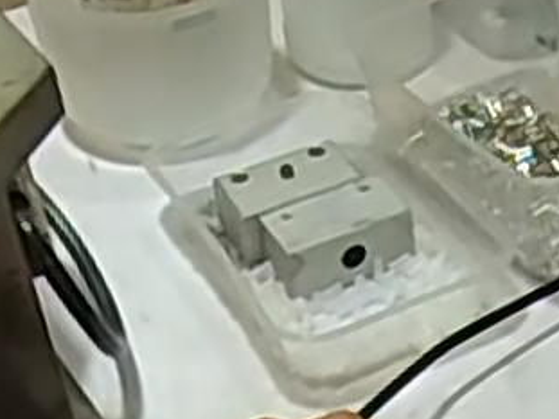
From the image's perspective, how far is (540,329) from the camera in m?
0.56

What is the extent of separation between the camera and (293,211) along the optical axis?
605 mm

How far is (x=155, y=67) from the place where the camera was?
70.0 centimetres

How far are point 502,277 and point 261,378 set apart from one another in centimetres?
12.2

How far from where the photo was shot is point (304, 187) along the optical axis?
0.61 metres

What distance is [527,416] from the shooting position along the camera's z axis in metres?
0.52

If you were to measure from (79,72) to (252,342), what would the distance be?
19.4 cm

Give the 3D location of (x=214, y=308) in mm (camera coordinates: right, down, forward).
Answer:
(-28, 45, 601)

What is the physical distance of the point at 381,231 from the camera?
23.27 inches

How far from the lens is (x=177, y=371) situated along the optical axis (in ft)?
1.88

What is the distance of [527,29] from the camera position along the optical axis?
711mm

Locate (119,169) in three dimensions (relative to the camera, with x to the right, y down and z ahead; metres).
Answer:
(-0.082, -0.021, 0.704)

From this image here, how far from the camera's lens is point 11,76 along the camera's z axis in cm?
33.5

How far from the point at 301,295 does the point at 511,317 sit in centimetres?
9.6

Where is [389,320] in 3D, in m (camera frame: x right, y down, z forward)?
(0.048, 0.049, 0.572)

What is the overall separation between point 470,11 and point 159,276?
0.27m
